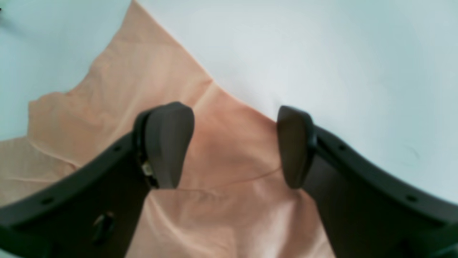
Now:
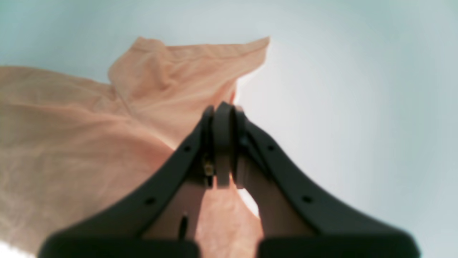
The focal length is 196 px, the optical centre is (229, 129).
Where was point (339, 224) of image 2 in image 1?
on the gripper
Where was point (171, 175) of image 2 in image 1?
on the gripper
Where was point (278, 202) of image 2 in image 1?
on the gripper
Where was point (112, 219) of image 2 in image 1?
on the gripper
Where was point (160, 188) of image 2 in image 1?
on the gripper
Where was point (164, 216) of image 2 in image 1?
on the gripper
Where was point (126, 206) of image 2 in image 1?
on the gripper
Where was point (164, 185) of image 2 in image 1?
on the gripper
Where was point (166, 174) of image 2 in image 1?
on the gripper
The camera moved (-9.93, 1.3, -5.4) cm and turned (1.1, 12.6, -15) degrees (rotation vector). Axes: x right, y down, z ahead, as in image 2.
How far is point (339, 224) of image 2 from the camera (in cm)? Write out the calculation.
Match in image 1: it moves with the camera, so can't triangulate
Depth ≈ 5.0 cm
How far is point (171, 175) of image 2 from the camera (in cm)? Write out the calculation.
Match in image 1: it moves with the camera, so can't triangulate
Depth ≈ 6.9 cm
